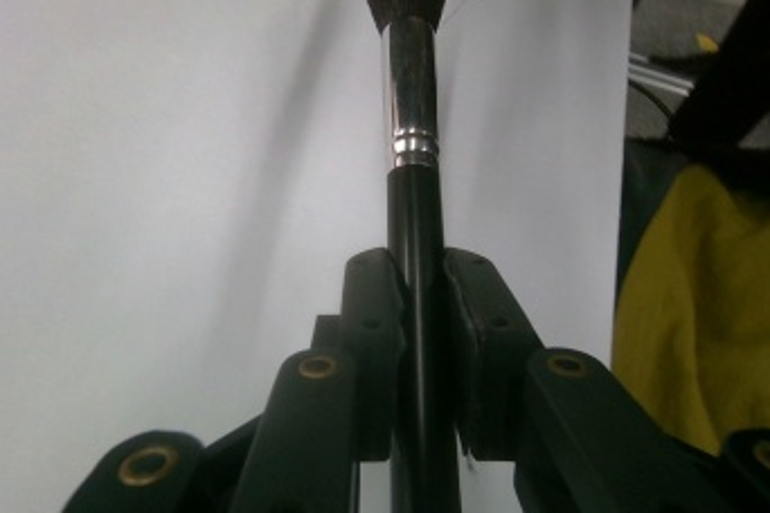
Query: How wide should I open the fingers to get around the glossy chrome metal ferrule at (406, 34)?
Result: 10 mm
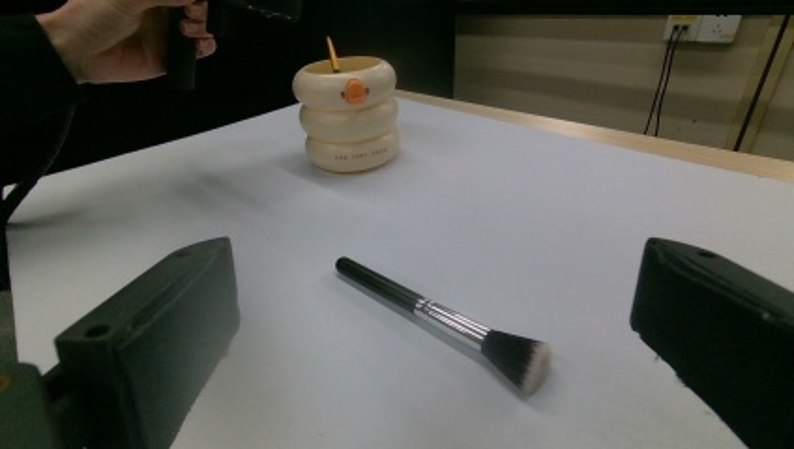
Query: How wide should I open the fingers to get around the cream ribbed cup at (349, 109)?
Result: 96 mm
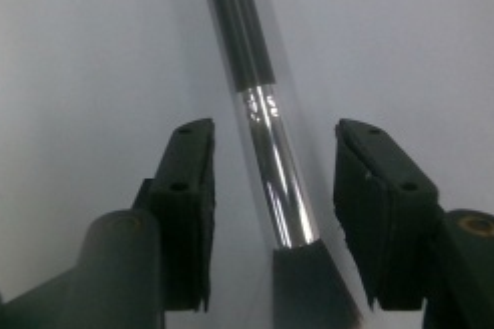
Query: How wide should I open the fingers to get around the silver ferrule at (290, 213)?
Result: 10 mm
